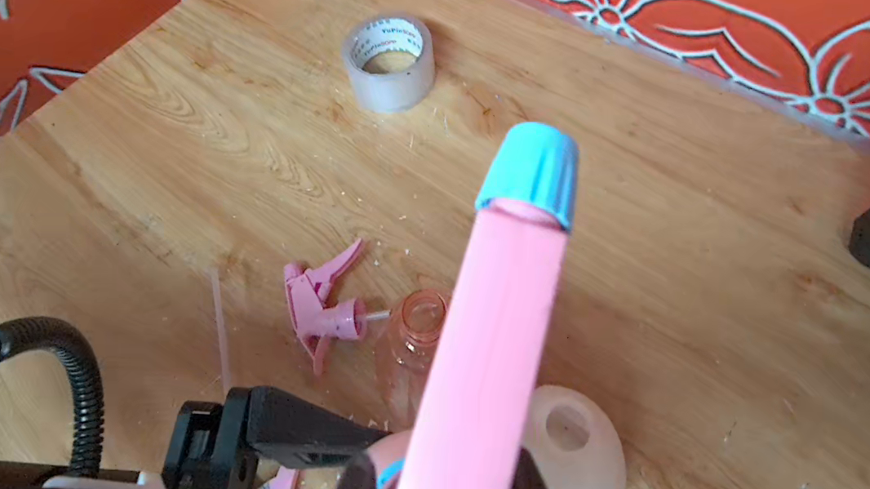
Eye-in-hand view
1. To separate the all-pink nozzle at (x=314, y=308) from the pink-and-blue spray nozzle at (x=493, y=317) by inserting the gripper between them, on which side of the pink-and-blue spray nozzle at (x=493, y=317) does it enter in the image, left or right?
left
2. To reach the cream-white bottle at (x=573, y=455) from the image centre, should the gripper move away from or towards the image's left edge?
away from
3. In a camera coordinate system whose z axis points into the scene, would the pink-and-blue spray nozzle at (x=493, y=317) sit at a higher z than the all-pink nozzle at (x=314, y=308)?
no
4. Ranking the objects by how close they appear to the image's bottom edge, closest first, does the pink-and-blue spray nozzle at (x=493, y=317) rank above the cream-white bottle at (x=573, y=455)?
no
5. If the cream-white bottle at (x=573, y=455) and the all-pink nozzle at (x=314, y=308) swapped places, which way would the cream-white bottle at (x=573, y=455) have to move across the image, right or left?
left
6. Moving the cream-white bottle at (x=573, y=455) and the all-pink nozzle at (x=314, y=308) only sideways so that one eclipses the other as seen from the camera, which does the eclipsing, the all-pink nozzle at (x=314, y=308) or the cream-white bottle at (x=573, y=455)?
the cream-white bottle
